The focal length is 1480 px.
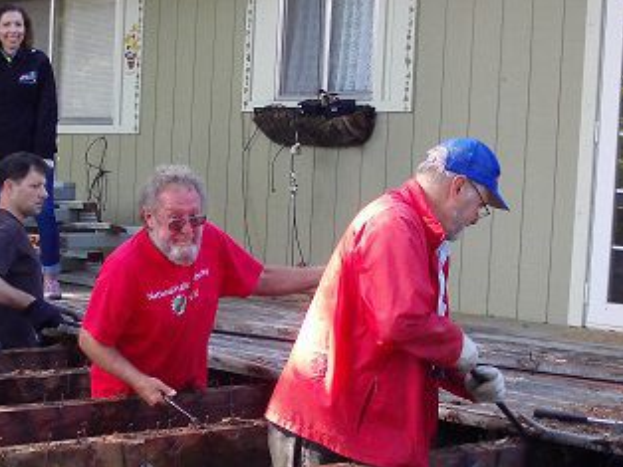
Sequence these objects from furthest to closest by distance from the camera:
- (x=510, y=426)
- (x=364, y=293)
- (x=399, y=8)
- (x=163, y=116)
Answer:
(x=163, y=116) → (x=399, y=8) → (x=510, y=426) → (x=364, y=293)

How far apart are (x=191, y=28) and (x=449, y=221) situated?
7121 mm

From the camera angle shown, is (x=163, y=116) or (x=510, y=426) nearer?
(x=510, y=426)

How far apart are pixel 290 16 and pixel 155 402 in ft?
18.7

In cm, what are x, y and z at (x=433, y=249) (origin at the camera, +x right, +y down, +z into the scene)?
(34, 4, 412)

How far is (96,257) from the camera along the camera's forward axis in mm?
11126

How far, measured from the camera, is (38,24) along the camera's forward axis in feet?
40.7

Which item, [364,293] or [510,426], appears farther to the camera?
[510,426]

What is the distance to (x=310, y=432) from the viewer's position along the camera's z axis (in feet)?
14.0

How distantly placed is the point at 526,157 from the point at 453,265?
0.84 metres

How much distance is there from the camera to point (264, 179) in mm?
10303

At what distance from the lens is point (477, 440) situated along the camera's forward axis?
5267mm

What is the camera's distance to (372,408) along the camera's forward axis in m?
4.20

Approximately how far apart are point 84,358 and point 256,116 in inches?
160

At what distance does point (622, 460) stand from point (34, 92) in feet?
15.9

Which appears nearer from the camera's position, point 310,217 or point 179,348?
point 179,348

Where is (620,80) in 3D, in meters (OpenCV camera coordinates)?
(1.68, -0.83, 8.17)

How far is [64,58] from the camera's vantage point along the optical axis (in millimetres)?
12145

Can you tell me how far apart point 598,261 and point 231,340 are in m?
2.44

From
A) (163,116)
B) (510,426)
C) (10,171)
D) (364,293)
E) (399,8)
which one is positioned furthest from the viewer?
(163,116)

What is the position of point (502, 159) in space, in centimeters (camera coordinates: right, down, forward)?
(112, -43, 876)

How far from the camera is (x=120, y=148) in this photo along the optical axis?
38.3ft

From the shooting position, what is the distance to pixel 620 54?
8.16 meters
